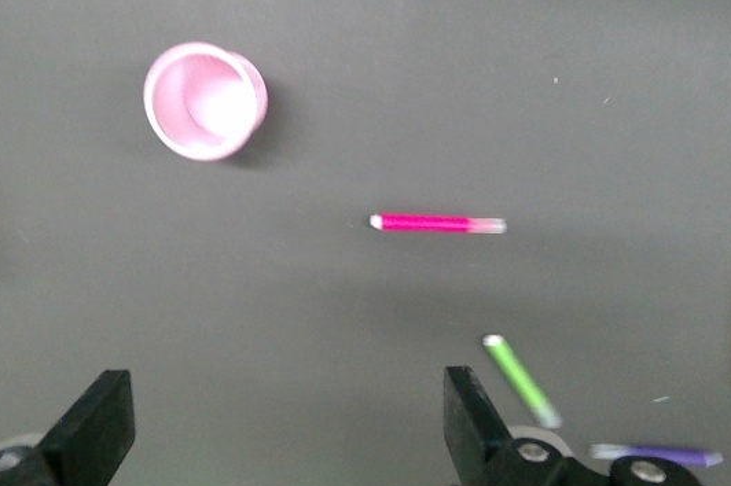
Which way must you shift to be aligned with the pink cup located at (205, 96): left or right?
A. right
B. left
B
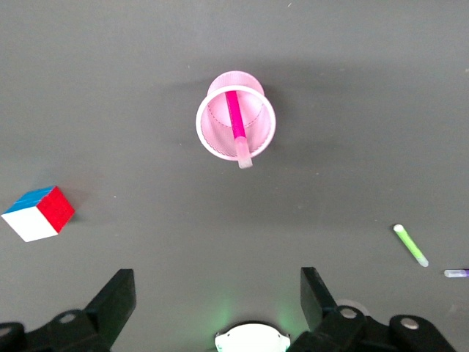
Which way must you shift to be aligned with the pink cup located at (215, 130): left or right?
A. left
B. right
A
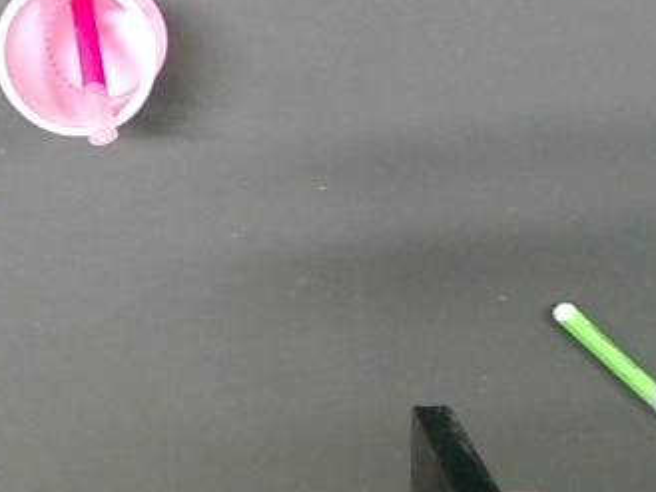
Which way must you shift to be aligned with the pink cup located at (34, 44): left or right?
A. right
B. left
B
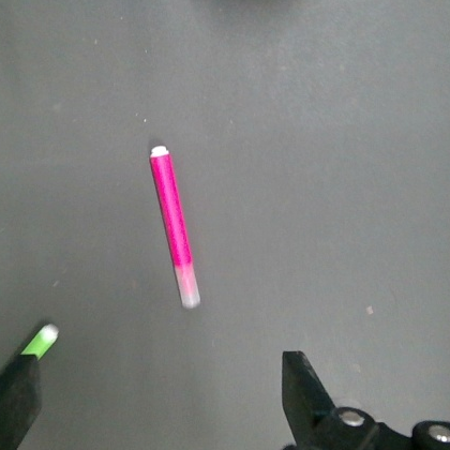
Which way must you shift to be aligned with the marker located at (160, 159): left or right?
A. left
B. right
A
